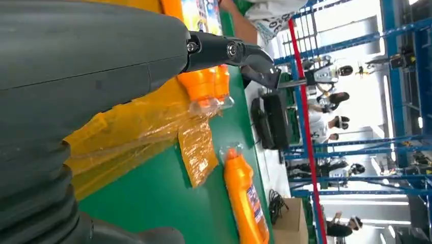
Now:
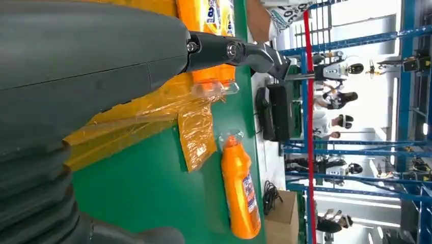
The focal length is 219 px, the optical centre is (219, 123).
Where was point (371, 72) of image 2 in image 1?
[360, 72]
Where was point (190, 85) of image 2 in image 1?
[187, 103]
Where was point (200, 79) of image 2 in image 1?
[196, 97]
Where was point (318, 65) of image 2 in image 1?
[308, 71]
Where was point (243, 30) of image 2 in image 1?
hidden
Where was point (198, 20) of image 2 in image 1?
hidden
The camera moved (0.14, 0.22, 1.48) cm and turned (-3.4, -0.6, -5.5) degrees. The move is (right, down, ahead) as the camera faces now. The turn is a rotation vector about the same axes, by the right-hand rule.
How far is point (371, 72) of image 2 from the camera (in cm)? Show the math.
Same point in image 1: (360, 72)
Lens distortion: small
With the camera's turn undone = (360, 72) rotated by (3.4, 0.6, 5.5) degrees = (370, 72)
Shift in x = 370 − 371 = -1 px, too small to triangulate
Estimated depth ≈ 333.2 cm
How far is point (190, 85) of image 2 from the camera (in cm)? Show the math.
Same point in image 1: (187, 103)
Lens distortion: small
With the camera's turn undone = (187, 103) rotated by (3.4, 0.6, 5.5) degrees = (192, 87)
Shift in x = 192 − 190 = 2 px, too small to triangulate
Estimated depth ≈ 42.9 cm
